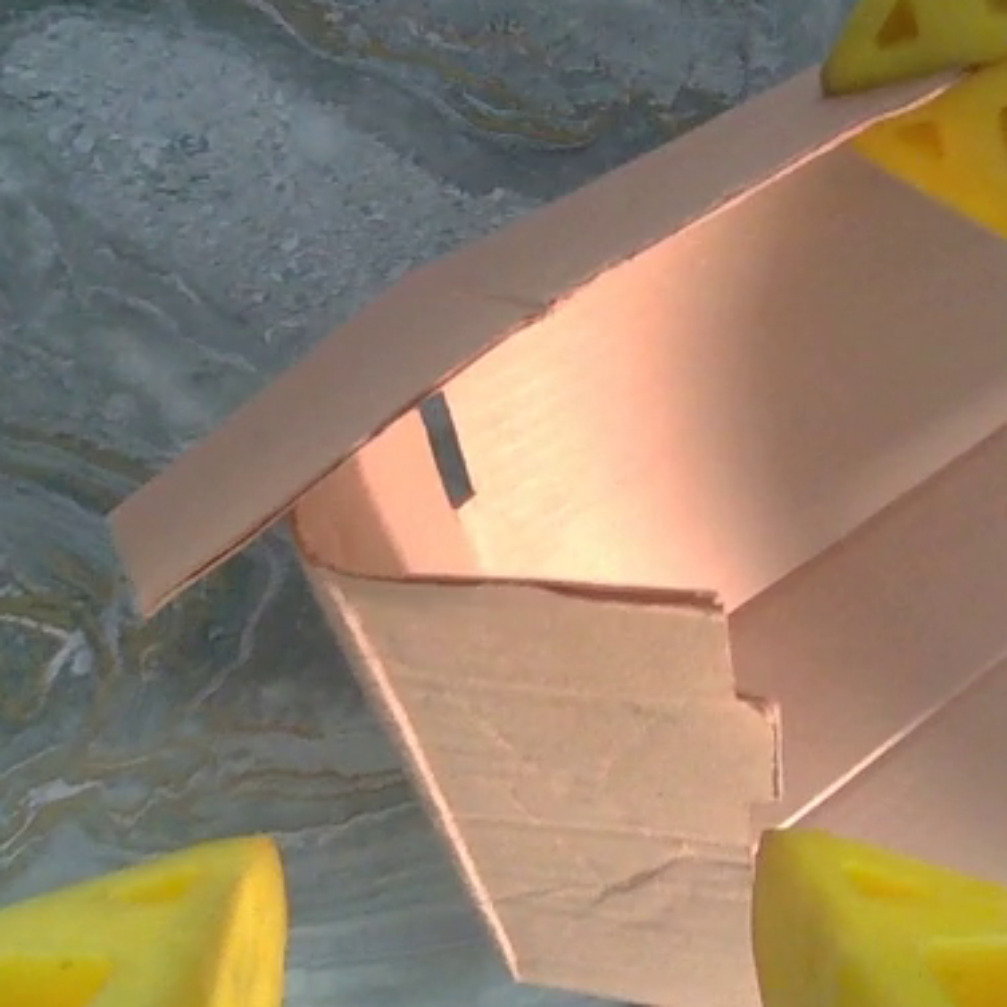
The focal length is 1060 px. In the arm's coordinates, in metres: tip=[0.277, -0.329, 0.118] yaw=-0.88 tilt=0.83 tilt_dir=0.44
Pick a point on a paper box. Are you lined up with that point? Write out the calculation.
Paper box: at (598, 751)
Where the gripper would land if lowered straight down: (369, 886)
Offset right in the picture ≈ 0.009 m
Offset up in the picture ≈ 0.013 m
Picture right, in the arm's axes = (cos(yaw), sin(yaw)) = (cos(-0.88), sin(-0.88)) = (0.637, -0.771)
Picture up, in the arm's axes = (-sin(yaw), cos(yaw)) = (0.771, 0.637)
Move = offset right × picture right + offset up × picture up = 0.009 × (0.637, -0.771) + 0.013 × (0.771, 0.637) = (0.016, 0.001) m
Goal = tip + move = (0.277, -0.329) + (0.016, 0.001) = (0.293, -0.328) m
Length of the move = √(0.016² + 0.001²) = 0.016 m
Lined up (within 0.02 m)? 0.016 < 0.02, so yes
